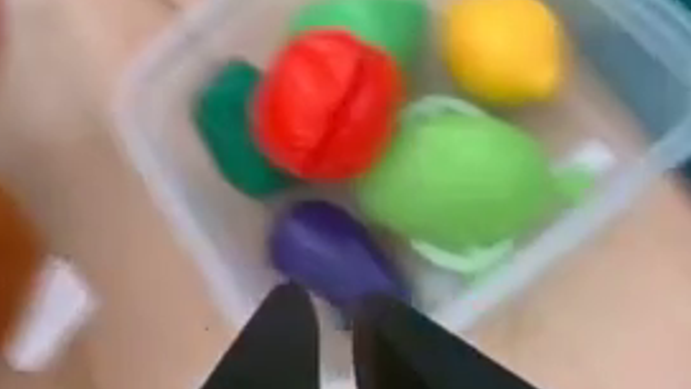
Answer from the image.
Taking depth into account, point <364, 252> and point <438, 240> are 29 mm apart.
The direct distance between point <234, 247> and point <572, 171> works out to 143 mm.
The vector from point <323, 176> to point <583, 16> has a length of 108 mm.
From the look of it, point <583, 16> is 303 mm from the camera.
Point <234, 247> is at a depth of 362 mm.
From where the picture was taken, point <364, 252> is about 312 mm away.
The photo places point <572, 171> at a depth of 322 mm.
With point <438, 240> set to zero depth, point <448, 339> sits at -209 mm.
